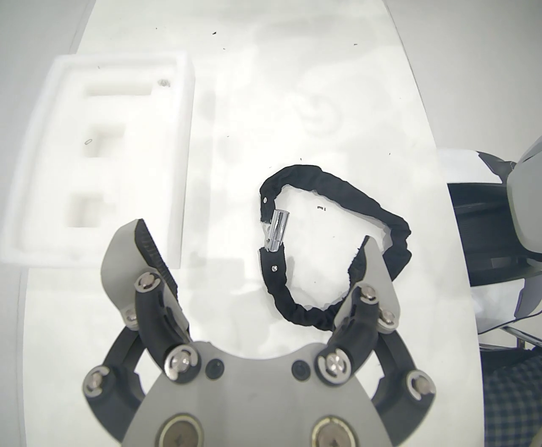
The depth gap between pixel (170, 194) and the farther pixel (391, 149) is 3 inches.
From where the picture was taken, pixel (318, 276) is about 10 inches away.
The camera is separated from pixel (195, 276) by 10 inches.
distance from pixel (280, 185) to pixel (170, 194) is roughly 5 inches
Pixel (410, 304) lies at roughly 10 inches from the camera.
